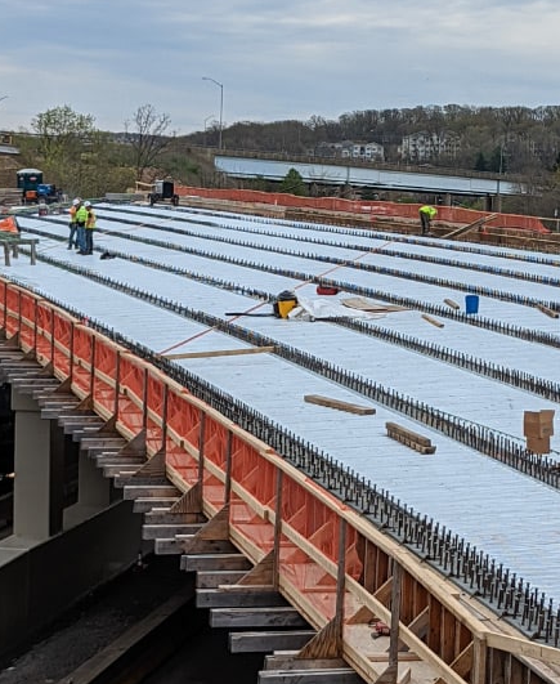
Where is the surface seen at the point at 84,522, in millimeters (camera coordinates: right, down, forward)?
(-4360, 4006, 31085)

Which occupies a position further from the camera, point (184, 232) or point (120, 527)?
point (184, 232)

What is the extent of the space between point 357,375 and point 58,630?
9.96 m

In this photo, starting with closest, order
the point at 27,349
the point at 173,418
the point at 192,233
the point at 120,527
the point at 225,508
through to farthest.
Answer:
the point at 225,508, the point at 173,418, the point at 27,349, the point at 120,527, the point at 192,233

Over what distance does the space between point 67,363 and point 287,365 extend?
3594mm

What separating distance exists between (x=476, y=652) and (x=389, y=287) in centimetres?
2470

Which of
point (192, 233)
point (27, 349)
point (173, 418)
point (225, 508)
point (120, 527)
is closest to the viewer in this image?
point (225, 508)

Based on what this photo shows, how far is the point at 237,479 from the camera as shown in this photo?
14.3m

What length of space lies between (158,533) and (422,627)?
15.1ft

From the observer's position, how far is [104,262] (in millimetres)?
39094

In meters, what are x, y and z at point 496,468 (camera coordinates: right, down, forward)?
(2.50, 1.46, 16.01)

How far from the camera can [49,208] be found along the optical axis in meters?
61.4

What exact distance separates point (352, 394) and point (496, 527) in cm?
699

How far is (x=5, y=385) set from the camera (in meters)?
48.2

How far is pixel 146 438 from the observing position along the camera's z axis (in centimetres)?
1738

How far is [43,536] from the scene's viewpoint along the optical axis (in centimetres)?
2954

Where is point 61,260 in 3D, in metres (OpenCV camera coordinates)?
(-6.25, -2.32, 39.40)

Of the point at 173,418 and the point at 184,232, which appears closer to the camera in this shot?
the point at 173,418

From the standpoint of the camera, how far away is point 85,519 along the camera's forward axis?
31.3m

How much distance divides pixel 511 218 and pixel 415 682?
3965 cm

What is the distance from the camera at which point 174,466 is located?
16.2 meters

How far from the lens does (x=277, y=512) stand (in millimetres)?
12637
